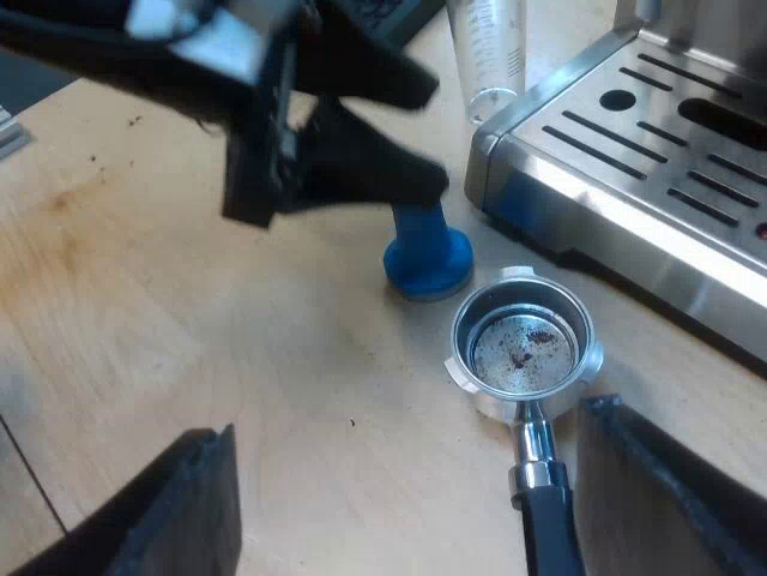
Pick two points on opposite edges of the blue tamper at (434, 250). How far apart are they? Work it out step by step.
Physical span ≈ 5.0 cm
Edges: (384, 255), (471, 247)
Span in the image = √((471 - 384)² + (255 - 247)²) = 87 px
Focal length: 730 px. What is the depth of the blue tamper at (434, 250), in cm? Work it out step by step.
Depth = focal length × physical span / span in the image = 730 × 5.0 / 87 = 42.0 cm
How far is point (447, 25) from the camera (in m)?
0.58
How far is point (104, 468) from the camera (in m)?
0.38
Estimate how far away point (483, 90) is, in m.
0.48
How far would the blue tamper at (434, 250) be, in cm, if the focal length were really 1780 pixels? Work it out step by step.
Depth = focal length × physical span / span in the image = 1780 × 5.0 / 87 = 102.3 cm
